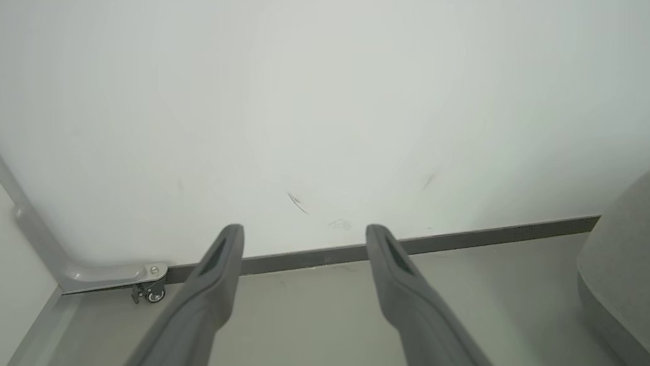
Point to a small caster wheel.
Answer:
(150, 292)

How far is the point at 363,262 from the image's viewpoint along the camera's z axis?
0.691 metres

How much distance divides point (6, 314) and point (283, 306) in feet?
1.503

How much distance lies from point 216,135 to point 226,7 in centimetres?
19.5

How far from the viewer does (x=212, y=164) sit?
541 millimetres

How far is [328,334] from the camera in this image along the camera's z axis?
1.808 ft

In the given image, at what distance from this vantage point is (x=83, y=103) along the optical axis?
1.507 feet

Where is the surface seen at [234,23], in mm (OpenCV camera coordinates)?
(-128, -227, 436)

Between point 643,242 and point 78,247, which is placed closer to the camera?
point 643,242

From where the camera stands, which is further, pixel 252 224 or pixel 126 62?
pixel 252 224

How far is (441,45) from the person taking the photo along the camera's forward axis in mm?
488

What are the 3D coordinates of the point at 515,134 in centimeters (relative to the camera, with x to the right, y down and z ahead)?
(35.5, -9.0, 58.7)

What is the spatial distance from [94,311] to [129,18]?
57.1cm

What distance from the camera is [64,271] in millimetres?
551

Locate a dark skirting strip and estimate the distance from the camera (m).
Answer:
[476,242], 0.716 m

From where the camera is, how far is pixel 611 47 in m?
0.517

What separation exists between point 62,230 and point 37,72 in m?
0.301

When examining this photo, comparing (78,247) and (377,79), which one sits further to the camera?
(78,247)

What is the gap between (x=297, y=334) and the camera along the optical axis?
1.821ft
